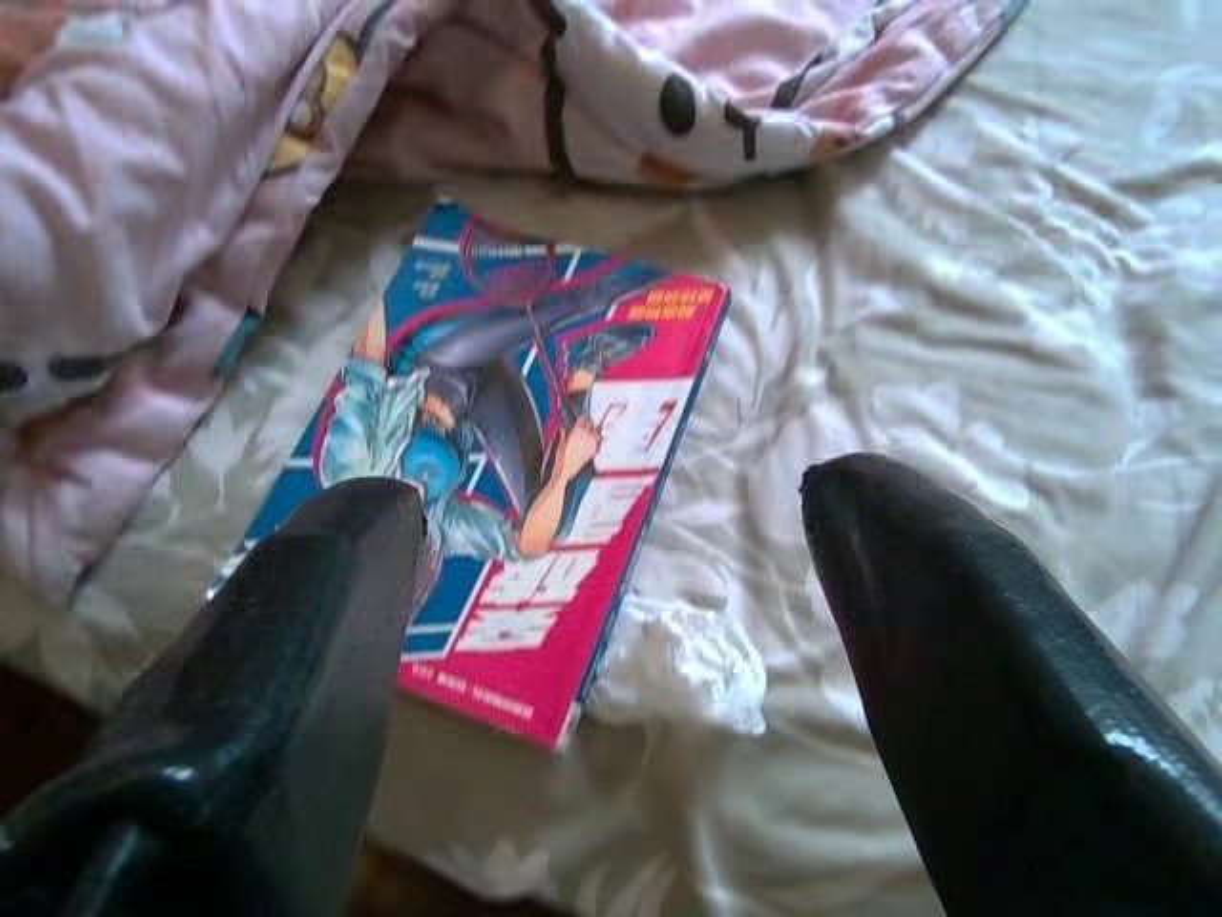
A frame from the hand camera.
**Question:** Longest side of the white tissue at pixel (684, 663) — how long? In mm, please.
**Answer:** I'd say 61mm.

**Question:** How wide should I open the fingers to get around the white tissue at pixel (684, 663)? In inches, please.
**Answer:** I'd say 1.7in.

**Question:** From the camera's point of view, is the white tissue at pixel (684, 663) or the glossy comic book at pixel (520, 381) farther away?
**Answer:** The glossy comic book is the farther one.

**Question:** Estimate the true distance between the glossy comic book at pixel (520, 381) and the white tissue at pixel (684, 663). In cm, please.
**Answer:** About 13.9cm.

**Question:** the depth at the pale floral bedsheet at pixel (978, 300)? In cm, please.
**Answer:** It's roughly 36.3cm from the lens.

